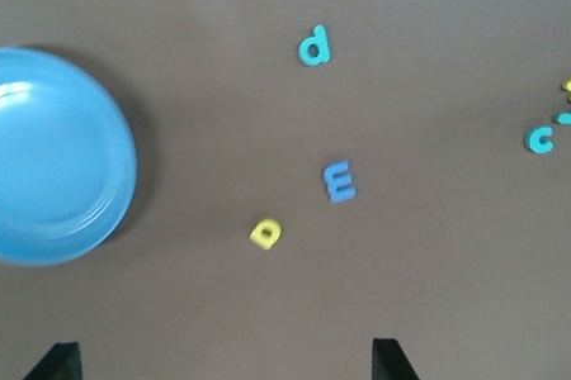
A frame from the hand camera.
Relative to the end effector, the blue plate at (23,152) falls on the left.
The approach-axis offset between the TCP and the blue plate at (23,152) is 11 in.
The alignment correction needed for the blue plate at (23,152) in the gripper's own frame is 8 in to the left and 2 in up.
